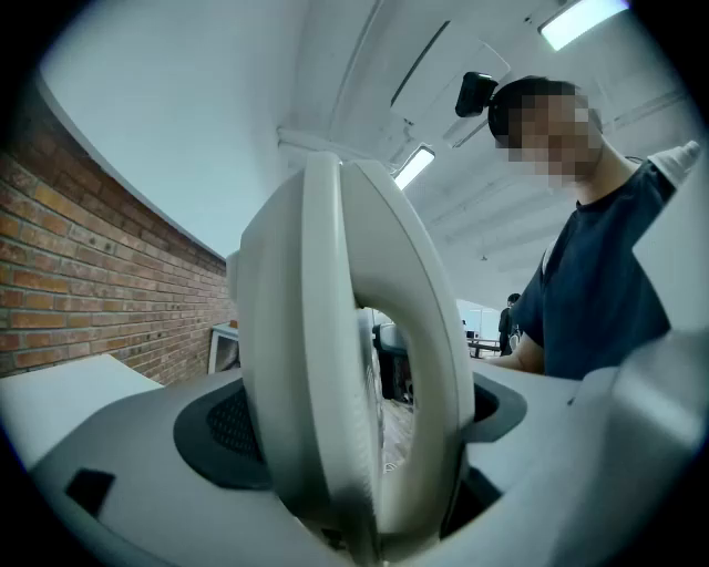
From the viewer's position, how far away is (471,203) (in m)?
2.51

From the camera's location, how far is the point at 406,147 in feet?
4.56

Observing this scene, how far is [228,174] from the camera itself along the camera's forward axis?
0.86 metres

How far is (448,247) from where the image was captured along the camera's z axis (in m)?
3.89

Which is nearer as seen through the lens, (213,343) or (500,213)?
(213,343)

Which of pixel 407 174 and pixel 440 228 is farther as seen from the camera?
pixel 440 228

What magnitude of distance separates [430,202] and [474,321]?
4441mm

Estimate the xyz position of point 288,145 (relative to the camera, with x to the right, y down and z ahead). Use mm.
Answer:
(-762, -1507, 1474)

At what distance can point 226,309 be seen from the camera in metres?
1.73

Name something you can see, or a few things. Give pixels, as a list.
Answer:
- arched handset (427,366)

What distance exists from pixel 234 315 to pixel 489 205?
4513mm

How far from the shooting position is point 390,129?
58.63 inches

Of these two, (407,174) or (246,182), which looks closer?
(246,182)

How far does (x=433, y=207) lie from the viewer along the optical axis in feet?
9.71

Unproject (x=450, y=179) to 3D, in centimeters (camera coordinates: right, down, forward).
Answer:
(148.8, -162.3, 223.1)

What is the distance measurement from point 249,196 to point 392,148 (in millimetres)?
1641

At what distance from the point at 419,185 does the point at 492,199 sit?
52.50 inches

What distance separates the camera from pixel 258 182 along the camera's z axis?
1.40 metres
